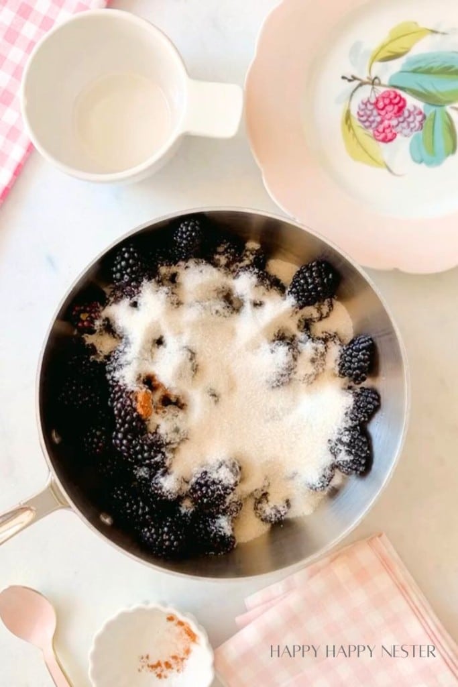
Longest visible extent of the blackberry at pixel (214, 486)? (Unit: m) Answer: 0.030 metres.
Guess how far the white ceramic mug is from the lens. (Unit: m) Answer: 0.612 metres.
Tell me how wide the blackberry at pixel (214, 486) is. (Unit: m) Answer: 0.020 metres.
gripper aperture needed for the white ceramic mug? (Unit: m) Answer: 0.090 metres.
